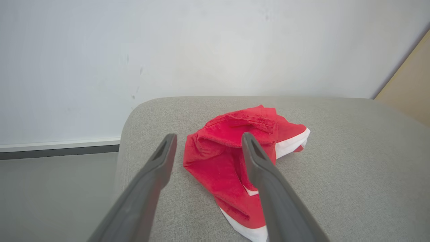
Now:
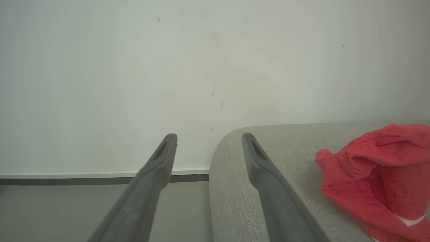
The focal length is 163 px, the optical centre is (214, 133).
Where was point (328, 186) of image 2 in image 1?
[187, 163]
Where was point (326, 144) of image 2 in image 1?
hidden
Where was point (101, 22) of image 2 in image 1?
out of view
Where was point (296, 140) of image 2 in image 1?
[199, 114]
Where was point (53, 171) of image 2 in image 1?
out of view
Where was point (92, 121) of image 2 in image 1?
out of view
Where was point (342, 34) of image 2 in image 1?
out of view
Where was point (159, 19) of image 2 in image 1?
out of view
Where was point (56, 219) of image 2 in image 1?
out of view
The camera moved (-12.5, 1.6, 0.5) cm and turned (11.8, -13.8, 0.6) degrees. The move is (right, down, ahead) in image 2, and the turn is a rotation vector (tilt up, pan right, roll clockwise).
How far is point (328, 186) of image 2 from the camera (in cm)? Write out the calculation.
In image 1: (187, 163)
Lens distortion: small
Corrected for the turn = (187, 163) rotated by (-11.8, 13.8, -0.6) degrees = (227, 199)
Shift in x = 227 - 328 = -101 px
Pixels from centre = 227 - 214 = 13 px
Depth = (focal length * move right - pixels from centre * move ahead) / shift = (163 * (-12.5) - 13 * 0.5) / (-101) = (-2037.5 - 6.5) / (-101) = -2044 / (-101) = 20.2 cm
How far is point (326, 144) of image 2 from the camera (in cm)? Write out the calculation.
In image 1: hidden, so can't triangulate
Estimated depth ≈ 33.3 cm
